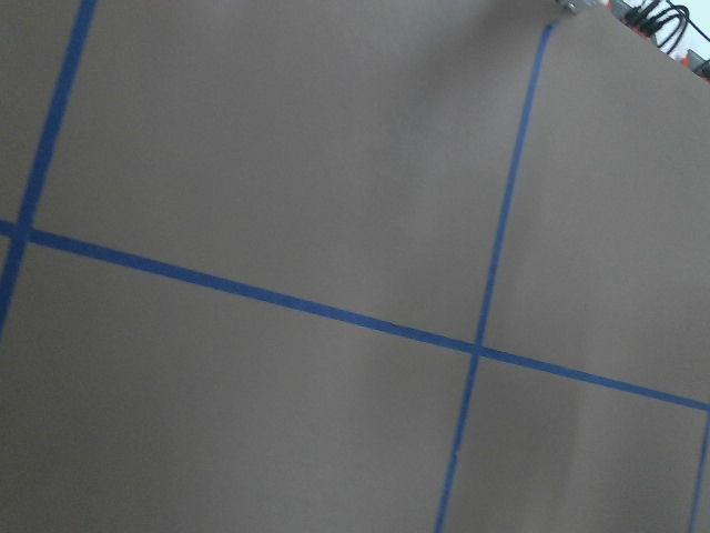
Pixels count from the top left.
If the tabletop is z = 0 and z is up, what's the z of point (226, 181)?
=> About 0.0 cm.
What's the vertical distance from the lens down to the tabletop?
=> About 42.1 cm.
